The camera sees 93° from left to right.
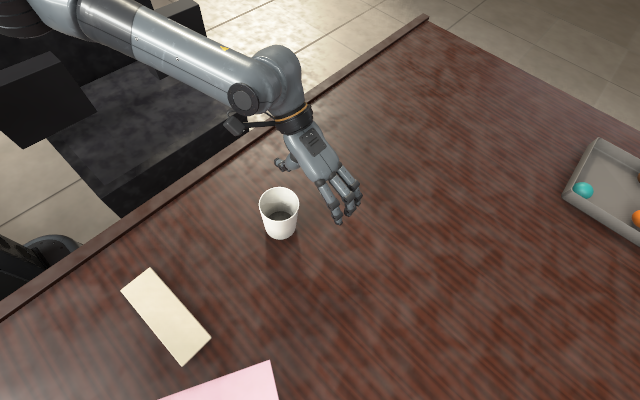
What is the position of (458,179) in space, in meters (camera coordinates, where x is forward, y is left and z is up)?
(0.745, -0.338, 0.050)

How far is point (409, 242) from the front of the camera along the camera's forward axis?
2.129 ft

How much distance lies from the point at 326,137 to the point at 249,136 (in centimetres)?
19.2

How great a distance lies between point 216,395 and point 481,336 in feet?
1.552

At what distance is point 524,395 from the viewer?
522mm

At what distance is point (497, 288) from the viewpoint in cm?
61.4

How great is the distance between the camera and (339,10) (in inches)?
97.87

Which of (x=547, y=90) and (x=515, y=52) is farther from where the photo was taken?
(x=515, y=52)

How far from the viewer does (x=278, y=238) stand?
0.620 meters

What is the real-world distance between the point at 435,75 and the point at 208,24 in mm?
1972

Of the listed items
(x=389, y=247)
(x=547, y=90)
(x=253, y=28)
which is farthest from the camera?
(x=253, y=28)

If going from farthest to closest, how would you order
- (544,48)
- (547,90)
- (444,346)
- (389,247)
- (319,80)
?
(544,48), (319,80), (547,90), (389,247), (444,346)

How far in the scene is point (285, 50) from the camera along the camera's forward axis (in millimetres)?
441

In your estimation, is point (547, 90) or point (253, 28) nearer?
point (547, 90)

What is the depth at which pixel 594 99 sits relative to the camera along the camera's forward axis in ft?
7.142

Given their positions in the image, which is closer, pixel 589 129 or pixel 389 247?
pixel 389 247

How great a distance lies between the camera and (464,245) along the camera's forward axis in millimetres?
656

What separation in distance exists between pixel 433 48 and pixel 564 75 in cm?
198.8

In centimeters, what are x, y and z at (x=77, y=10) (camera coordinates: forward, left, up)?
(37.6, 29.9, 23.4)

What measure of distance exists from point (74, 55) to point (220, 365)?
3.643 ft

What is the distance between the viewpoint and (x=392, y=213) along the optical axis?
68.1cm

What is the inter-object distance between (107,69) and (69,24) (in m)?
0.893

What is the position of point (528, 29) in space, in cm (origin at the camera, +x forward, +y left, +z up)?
(258.3, -176.6, 144.4)
